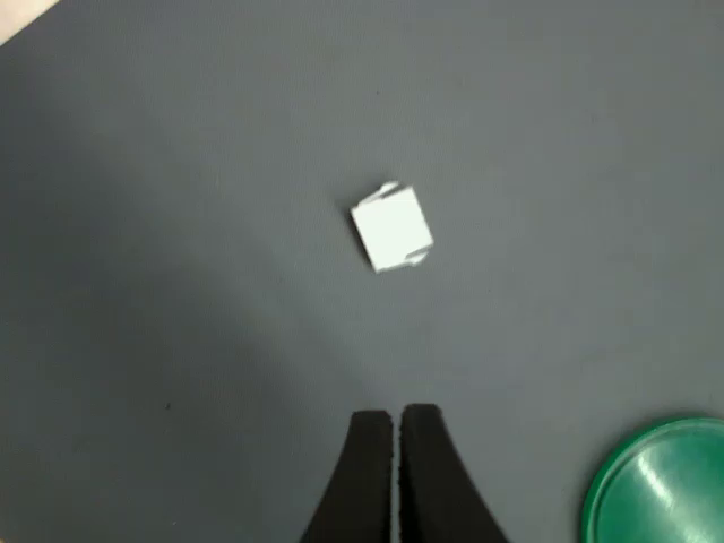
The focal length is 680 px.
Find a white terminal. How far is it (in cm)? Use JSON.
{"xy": [393, 226], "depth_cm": 24.7}
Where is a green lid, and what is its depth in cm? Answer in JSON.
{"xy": [662, 485], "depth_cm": 27.7}
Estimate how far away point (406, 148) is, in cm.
25.1
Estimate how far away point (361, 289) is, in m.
0.255
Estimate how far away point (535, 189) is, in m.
0.259
